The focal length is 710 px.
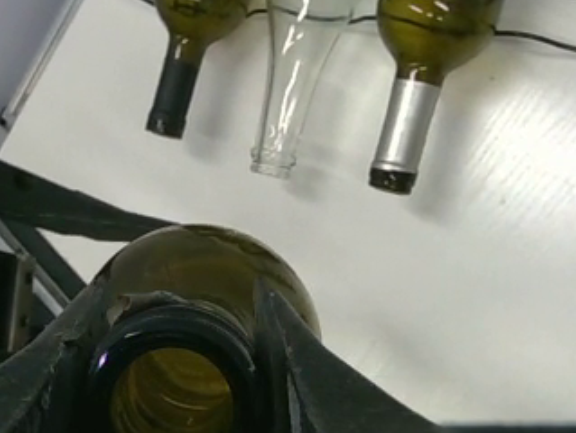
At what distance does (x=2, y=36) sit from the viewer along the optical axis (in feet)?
2.256

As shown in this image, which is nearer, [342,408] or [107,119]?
[342,408]

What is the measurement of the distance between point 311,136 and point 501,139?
13.5cm

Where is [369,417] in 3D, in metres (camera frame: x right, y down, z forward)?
(0.009, 0.022, 0.080)

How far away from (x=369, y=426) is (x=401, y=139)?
1.224ft

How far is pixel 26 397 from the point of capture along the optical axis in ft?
0.267

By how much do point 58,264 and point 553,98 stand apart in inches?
17.10

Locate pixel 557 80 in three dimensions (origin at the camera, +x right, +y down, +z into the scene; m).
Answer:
(0.167, -0.086, 0.460)

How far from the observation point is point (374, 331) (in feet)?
1.633

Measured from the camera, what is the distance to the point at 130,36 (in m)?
0.629

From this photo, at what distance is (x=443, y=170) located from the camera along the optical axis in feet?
1.599

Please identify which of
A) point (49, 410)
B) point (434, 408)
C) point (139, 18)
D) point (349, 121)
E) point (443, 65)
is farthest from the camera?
point (139, 18)

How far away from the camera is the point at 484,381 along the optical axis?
1.516 ft

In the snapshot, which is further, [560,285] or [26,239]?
[26,239]

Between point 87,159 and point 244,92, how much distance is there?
6.78 inches

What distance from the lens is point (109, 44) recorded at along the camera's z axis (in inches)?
25.21

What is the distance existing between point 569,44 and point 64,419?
1.472ft

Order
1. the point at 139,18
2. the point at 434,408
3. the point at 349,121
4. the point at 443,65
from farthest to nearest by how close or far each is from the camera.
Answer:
the point at 139,18 → the point at 349,121 → the point at 434,408 → the point at 443,65

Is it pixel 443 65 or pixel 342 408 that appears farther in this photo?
pixel 443 65

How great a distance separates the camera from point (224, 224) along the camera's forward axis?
0.563 metres

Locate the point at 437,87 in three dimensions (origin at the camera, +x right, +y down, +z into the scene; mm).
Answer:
(90, -79, 441)

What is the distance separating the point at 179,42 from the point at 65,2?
0.243 meters

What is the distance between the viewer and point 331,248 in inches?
20.42
